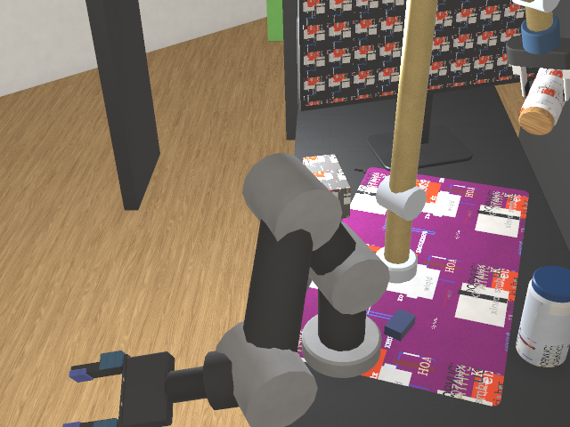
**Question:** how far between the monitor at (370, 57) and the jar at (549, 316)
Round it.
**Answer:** 72 cm.

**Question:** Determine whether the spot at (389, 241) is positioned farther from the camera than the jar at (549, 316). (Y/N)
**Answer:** Y.

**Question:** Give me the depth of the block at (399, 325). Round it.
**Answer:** 120 cm.

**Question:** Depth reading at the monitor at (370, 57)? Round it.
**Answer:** 155 cm.

